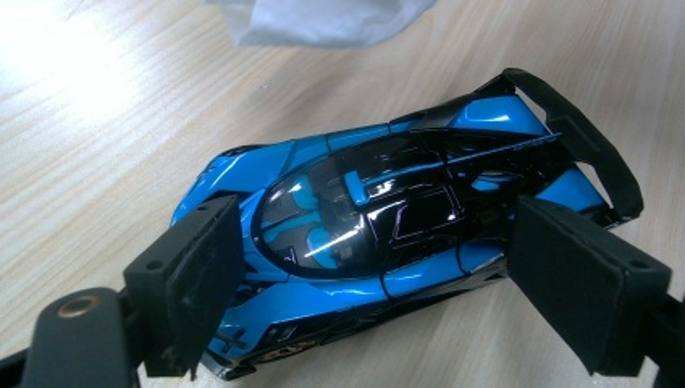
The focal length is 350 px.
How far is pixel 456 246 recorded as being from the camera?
0.302ft

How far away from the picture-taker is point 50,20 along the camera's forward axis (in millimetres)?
191

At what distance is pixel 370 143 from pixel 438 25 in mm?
144

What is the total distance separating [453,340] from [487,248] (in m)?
0.039

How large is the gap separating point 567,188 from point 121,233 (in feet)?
0.488

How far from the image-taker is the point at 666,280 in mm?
58

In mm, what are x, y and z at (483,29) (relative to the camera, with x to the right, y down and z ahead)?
(83, -97, 206)

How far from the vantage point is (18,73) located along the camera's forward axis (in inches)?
6.63

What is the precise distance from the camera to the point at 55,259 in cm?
12.2

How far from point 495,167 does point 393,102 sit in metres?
0.083

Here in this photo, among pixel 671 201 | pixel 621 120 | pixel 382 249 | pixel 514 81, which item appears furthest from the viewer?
pixel 621 120

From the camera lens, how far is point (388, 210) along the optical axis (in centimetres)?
9.1

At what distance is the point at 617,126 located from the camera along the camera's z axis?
17.0 cm

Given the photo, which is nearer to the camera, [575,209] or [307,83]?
[575,209]

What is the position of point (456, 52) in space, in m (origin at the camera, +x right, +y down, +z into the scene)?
(0.063, -0.078, 0.193)

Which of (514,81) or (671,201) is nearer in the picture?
(514,81)

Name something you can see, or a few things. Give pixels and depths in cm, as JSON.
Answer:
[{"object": "car", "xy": [364, 219], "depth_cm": 9.0}]

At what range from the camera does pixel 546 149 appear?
10.3 centimetres
